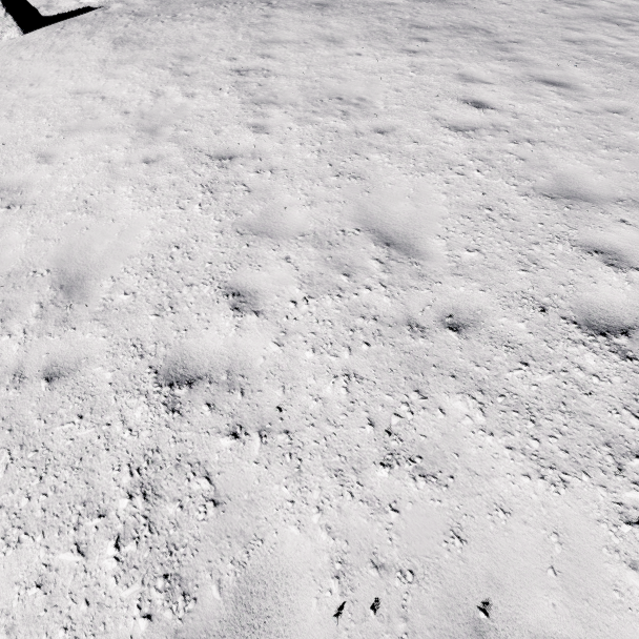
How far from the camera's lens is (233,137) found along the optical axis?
6175mm

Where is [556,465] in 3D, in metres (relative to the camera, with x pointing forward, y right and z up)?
(2.60, 1.80, -1.10)

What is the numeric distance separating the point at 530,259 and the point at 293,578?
389cm

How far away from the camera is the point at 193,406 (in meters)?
3.11

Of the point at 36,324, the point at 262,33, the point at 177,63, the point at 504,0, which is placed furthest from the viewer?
the point at 504,0

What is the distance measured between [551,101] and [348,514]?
7860mm

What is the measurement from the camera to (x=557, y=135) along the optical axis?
18.1ft

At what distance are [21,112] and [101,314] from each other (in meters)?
7.76

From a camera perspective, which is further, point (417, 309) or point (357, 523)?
point (417, 309)

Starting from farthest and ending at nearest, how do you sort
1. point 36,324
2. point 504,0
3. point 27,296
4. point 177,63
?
point 504,0 > point 177,63 > point 27,296 > point 36,324

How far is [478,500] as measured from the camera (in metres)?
2.49

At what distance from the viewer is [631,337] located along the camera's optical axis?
3189 millimetres

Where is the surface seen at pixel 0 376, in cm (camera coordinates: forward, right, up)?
(351, -338, -61)

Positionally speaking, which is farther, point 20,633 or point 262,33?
point 262,33

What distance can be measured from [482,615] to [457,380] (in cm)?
160

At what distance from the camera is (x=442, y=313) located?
11.5 feet

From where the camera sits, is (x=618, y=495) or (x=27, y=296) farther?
(x=27, y=296)

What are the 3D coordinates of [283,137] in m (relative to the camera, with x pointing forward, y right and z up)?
(6.03, -0.66, 3.30)

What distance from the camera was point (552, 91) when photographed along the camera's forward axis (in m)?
6.57

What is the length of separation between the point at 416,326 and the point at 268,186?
10.6 feet

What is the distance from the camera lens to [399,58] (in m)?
8.05

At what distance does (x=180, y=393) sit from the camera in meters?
3.20

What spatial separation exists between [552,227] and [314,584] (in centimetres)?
450
